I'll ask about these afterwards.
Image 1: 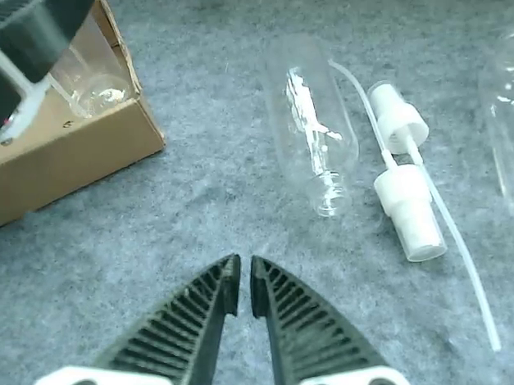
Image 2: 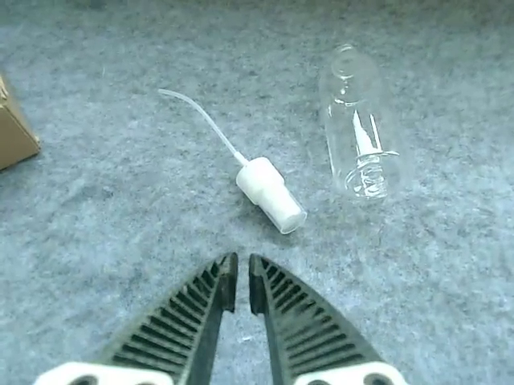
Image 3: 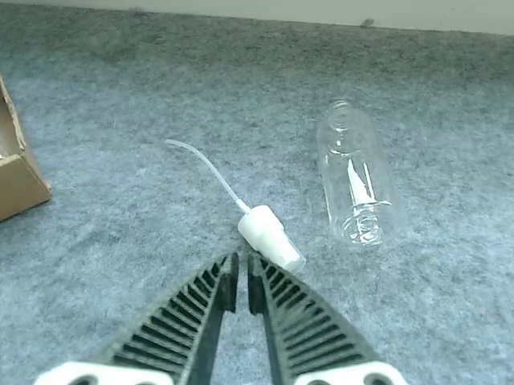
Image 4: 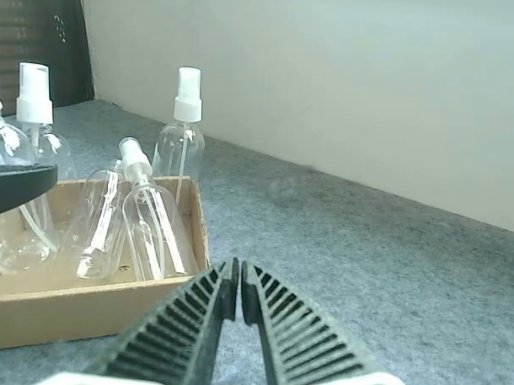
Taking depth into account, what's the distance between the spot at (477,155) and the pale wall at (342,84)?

6.4 inches

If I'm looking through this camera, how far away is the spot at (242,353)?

9.5 inches

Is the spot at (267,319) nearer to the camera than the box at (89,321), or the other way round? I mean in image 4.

The spot at (267,319)

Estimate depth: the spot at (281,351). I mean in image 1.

3.3 inches

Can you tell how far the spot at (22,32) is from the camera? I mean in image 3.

15.9 inches

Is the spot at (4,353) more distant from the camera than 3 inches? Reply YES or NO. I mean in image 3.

YES

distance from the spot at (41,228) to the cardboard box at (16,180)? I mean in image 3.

1.3 inches

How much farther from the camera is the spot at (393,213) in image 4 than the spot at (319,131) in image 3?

4.8 inches

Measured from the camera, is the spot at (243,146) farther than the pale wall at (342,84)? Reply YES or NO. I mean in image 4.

YES

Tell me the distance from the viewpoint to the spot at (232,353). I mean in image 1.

6.3 inches

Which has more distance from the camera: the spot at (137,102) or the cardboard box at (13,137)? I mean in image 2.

The spot at (137,102)

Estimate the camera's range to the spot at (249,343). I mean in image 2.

6.6 inches

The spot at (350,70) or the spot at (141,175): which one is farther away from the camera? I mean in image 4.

The spot at (350,70)

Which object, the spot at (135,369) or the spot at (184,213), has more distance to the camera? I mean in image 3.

The spot at (184,213)

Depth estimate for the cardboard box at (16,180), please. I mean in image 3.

8.7 inches

